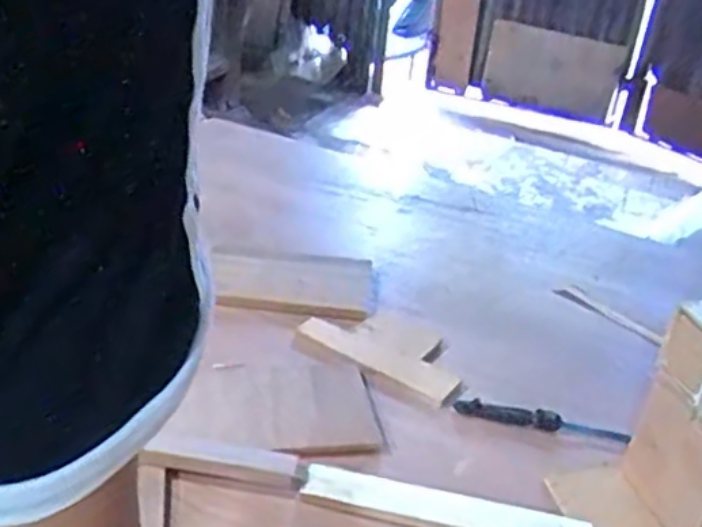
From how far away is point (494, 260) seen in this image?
1.128 meters

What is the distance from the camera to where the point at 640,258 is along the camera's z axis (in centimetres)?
114.8

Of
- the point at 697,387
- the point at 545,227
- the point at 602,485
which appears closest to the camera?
the point at 697,387

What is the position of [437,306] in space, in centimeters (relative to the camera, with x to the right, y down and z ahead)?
(11.6, 5.7, 104.8)

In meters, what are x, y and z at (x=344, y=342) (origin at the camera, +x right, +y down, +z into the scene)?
(-0.008, 0.093, 0.921)

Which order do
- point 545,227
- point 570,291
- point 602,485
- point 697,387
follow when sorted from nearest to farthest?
point 697,387 < point 602,485 < point 570,291 < point 545,227

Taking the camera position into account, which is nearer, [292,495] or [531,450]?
[292,495]

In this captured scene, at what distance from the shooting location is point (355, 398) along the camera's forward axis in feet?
2.776

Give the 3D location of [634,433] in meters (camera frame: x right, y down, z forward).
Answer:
(0.287, 0.172, 0.791)

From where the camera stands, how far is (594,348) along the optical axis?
97.4 centimetres

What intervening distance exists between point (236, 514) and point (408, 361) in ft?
0.950

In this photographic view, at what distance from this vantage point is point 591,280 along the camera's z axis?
3.732ft

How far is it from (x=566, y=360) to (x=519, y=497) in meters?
0.248

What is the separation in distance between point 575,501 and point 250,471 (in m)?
0.311

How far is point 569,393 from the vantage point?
2.895 feet

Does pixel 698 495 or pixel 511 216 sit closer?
pixel 698 495

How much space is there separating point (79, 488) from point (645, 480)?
657 mm

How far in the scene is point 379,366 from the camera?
35.46 inches

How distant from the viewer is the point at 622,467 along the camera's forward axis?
0.787 metres

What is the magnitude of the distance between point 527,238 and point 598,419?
0.393 meters

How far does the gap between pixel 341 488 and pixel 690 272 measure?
0.604 meters

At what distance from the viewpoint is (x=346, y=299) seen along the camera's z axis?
40.16 inches

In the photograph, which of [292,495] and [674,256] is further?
[674,256]
